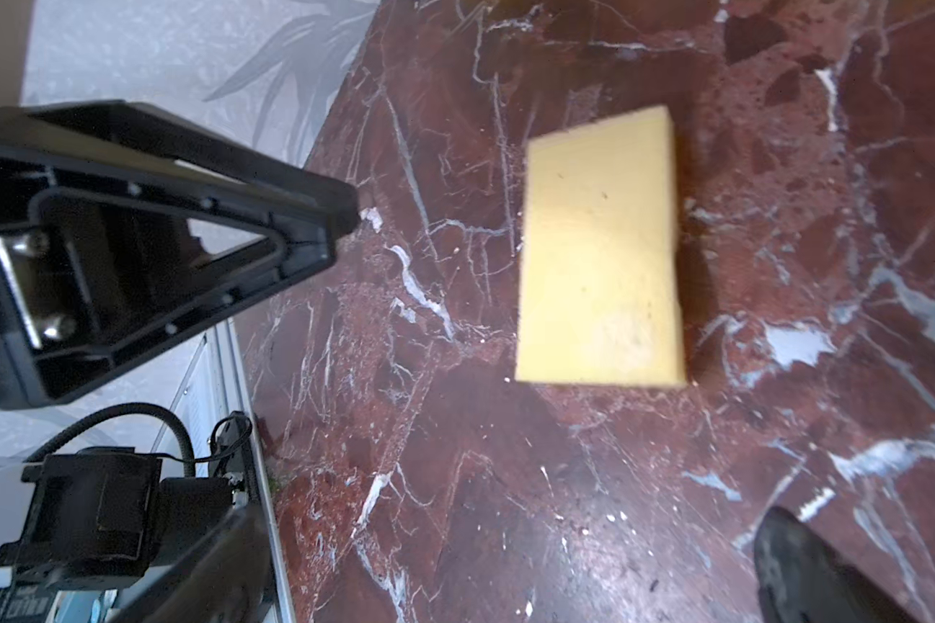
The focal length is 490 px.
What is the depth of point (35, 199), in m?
0.111
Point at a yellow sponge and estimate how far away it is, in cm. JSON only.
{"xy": [597, 305], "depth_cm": 21.0}
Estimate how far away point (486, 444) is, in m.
0.265
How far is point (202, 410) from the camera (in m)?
0.601
